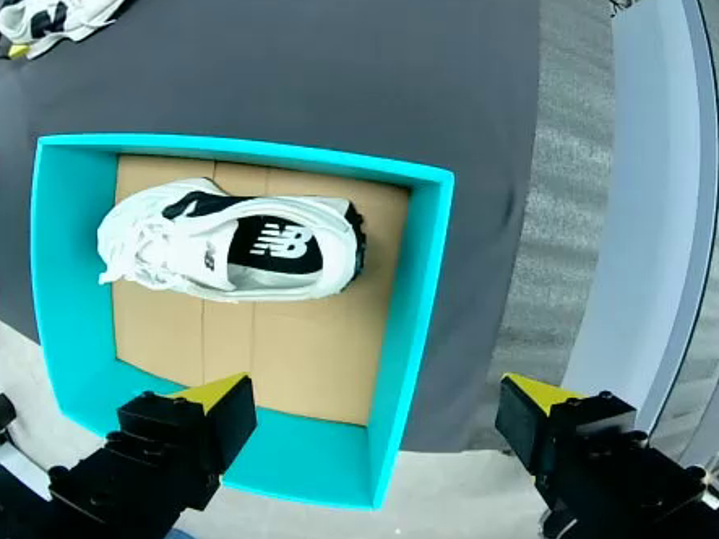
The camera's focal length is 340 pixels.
- 3D distance between the surface at (x=198, y=406) and the black side panel @ (x=208, y=203) (m): 0.225
- nearer to lens (the surface at (x=198, y=406) / the black side panel @ (x=208, y=203)): surface at (x=198, y=406)
- the surface at (x=406, y=124) → the surface at (x=276, y=351) length (m): 0.284
- larger camera distance the surface at (x=318, y=23) or the surface at (x=593, y=237): surface at (x=593, y=237)
- more remote of the surface at (x=218, y=405) and the surface at (x=276, y=351): surface at (x=276, y=351)
- sensor-to-surface at (x=486, y=289) distance (m): 0.362
- the surface at (x=593, y=237) → the surface at (x=318, y=23) length (m): 0.413
- lens-to-surface at (x=406, y=124) distance (m): 0.327
